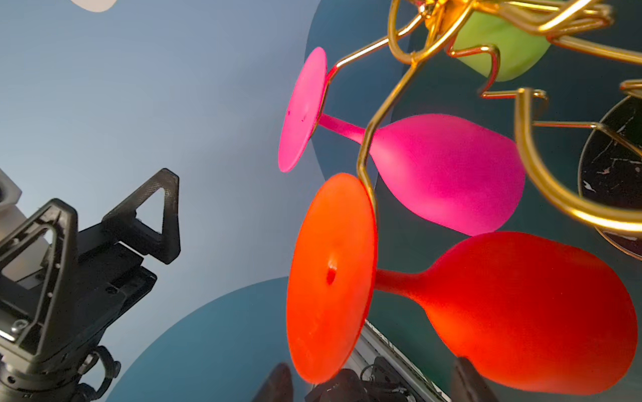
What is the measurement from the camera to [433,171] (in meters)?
0.228

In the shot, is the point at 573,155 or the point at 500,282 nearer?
the point at 500,282

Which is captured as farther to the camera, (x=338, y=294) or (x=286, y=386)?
(x=338, y=294)

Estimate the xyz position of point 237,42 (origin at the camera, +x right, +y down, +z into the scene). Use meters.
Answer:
(-0.149, -0.277, 0.642)

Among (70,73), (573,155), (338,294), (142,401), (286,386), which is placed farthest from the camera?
(142,401)

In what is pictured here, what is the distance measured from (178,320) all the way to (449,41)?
2.241 feet

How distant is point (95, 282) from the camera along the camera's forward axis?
278 millimetres

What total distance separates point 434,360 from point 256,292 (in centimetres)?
38.3

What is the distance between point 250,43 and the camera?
650 mm

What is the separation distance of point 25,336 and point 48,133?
0.468 metres

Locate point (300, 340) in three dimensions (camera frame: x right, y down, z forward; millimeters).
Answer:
(-7, 54, 146)

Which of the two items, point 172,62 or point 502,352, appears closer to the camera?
point 502,352

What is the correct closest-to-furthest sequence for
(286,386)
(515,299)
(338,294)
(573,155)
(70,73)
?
(286,386) → (338,294) → (515,299) → (573,155) → (70,73)

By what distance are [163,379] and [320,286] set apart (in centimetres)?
66.4

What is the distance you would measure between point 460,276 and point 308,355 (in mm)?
79

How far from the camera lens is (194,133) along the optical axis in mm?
640

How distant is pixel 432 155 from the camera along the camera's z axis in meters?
0.227

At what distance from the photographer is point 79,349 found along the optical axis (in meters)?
0.275

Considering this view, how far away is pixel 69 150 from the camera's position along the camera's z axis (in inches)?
22.91

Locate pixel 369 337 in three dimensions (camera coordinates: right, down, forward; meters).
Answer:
(0.093, 0.229, 0.615)

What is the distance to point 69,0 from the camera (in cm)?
55.4

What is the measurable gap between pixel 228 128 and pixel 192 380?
45.6cm

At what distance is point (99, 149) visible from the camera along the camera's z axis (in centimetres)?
59.5
